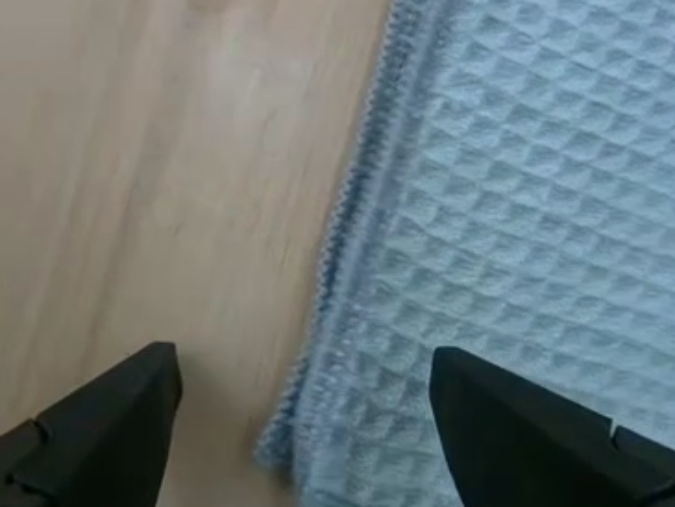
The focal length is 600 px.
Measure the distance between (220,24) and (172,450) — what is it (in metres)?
0.080

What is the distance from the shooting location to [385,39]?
0.124 metres

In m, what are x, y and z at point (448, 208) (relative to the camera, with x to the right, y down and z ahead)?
(0.022, -0.009, 0.125)

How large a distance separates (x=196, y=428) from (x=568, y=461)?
0.064m

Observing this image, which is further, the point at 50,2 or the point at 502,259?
the point at 502,259

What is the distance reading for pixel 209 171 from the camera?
11.1 centimetres

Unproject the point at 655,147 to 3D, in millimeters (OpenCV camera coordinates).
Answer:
(71, -24, 147)

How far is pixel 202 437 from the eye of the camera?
0.353ft

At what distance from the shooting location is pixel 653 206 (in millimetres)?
147

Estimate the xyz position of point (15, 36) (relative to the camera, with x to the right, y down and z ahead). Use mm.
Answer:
(-56, -38, 99)

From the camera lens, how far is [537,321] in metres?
0.133

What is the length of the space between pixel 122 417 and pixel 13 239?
0.044 meters

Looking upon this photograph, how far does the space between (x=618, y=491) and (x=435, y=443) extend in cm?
6.1

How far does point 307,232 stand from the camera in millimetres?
117

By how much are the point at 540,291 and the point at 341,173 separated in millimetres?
50

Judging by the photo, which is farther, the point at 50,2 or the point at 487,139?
the point at 487,139

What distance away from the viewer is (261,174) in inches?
4.51

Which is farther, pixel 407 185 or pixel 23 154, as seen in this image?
pixel 407 185

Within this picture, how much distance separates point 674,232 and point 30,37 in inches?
5.59

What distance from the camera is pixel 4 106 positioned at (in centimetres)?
9.8

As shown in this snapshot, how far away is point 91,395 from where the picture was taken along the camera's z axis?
0.258 feet
